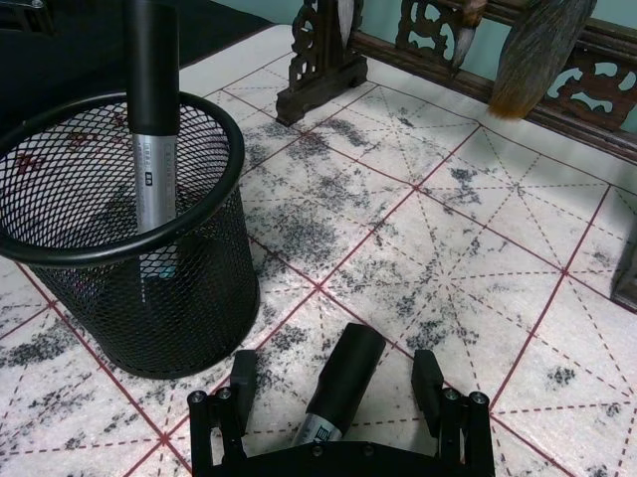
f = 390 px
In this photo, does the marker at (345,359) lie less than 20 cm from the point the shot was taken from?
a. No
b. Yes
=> b.
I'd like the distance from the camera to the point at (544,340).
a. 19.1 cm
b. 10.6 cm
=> a.
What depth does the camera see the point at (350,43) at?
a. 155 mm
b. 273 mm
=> b.
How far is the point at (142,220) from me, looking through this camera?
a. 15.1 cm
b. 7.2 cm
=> a.
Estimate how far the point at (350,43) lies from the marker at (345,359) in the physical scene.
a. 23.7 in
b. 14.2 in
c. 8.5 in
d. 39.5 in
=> c.
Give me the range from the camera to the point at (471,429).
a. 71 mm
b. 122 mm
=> b.
